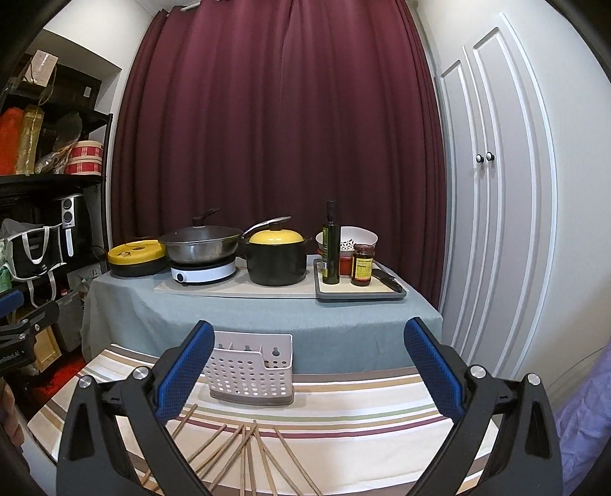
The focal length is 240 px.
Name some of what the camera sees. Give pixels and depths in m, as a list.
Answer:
- white perforated utensil holder [252,368]: 0.397 m
- oil bottle [330,252]: 0.753 m
- striped tablecloth [362,404]: 0.419 m
- jar [361,264]: 0.738 m

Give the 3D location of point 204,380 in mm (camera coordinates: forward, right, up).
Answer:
(477, -254, -301)

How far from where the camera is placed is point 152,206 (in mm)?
1070

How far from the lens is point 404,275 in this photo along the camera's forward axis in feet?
3.457

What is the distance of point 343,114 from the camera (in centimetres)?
98.7

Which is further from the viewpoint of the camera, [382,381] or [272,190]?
[272,190]

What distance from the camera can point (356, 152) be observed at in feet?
3.347

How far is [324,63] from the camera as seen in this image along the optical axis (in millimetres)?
895

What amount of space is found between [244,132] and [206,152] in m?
0.224

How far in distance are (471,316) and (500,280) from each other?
0.248 metres

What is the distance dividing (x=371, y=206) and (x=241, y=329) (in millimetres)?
805

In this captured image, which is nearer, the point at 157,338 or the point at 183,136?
the point at 157,338

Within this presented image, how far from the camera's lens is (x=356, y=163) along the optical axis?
1.038 meters

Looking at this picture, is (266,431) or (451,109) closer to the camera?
(266,431)

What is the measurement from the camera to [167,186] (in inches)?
41.17

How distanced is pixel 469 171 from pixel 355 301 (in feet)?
2.589

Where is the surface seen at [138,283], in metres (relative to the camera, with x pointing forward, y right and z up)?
(0.690, -0.625, -0.096)

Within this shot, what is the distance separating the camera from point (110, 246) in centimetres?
93.9
